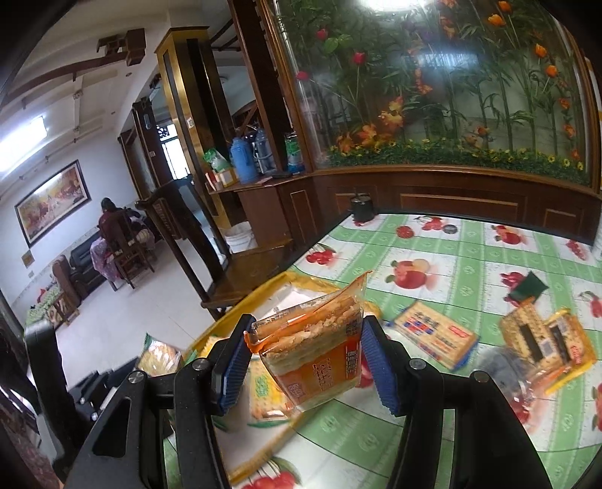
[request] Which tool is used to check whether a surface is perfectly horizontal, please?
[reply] A spirit level
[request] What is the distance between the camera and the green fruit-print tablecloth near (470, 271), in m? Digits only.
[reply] 0.337
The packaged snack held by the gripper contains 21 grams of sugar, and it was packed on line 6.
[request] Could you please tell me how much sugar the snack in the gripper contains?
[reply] The snack in the gripper contains 21 grams of sugar.
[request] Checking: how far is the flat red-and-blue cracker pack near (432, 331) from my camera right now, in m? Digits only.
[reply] 0.251
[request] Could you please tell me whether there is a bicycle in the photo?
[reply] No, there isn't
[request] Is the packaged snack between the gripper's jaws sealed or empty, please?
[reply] Sealed, with food inside
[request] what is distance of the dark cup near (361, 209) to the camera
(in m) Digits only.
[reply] 0.580
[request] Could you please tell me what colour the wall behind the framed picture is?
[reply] White
